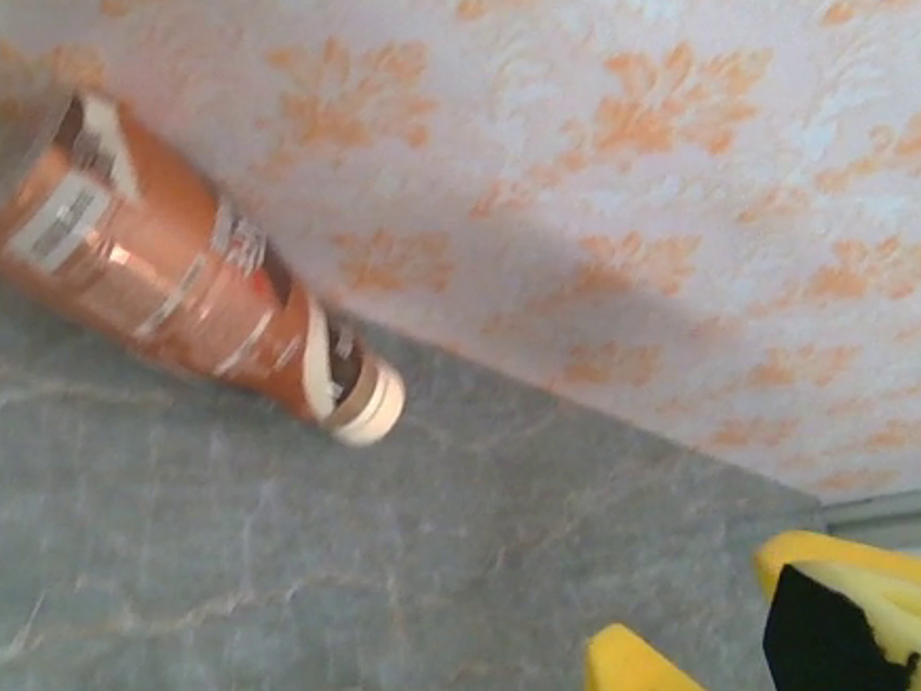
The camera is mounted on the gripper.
Would lining up on the bottle mean heading right?
no
For this image, determine the depth of the bottle. Give it in centimeters.
23.2 cm
